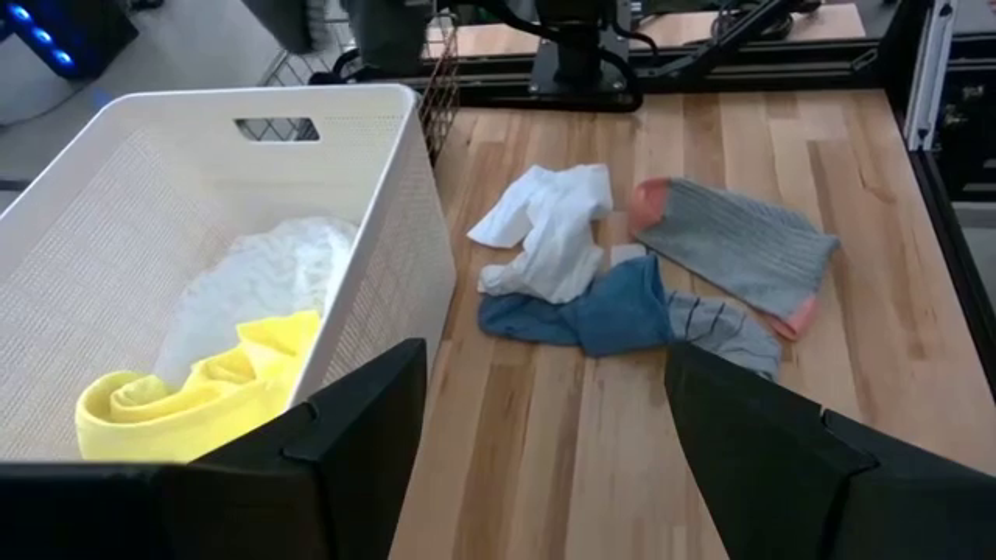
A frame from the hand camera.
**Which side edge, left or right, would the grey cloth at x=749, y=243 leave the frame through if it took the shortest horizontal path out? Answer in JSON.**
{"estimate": "right"}

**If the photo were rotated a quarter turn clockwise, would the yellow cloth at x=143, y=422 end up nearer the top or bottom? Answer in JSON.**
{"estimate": "top"}

